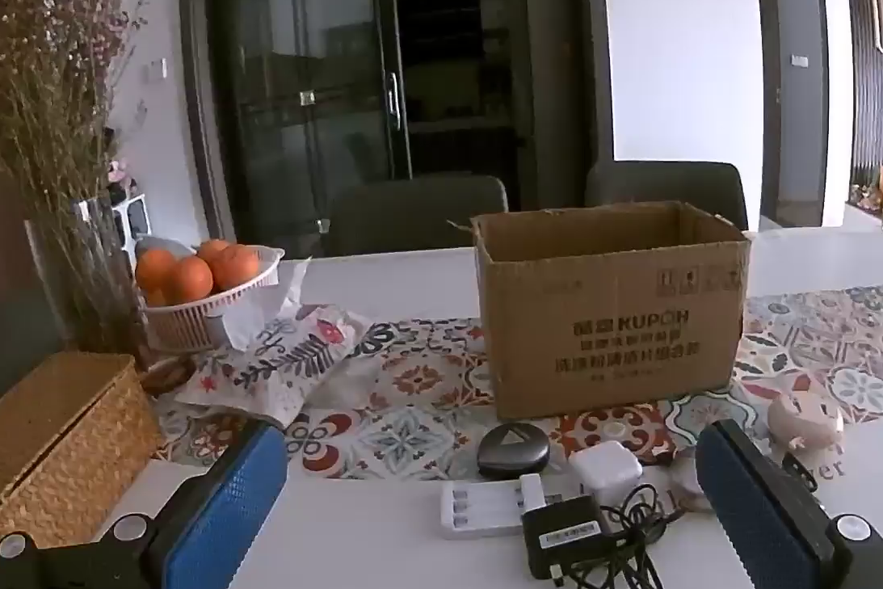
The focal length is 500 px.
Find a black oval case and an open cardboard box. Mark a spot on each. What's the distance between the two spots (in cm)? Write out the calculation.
Black oval case: at (510, 449), depth ≈ 36.2 cm
Open cardboard box: at (610, 307), depth ≈ 39.0 cm
Difference in the image plane ≈ 13.4 cm
Depth difference = 39.0 - 36.2 = 2.8 cm
Total distance = √(difference in the image plane² + depth difference²) = √(13.4² + 2.8²) = 13.7 cm
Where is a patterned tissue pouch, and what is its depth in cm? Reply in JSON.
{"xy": [287, 364], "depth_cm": 45.2}
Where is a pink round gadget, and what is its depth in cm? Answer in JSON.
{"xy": [805, 421], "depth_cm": 32.7}
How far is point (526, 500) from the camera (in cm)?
32.6
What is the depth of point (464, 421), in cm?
44.0
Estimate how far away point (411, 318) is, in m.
0.65
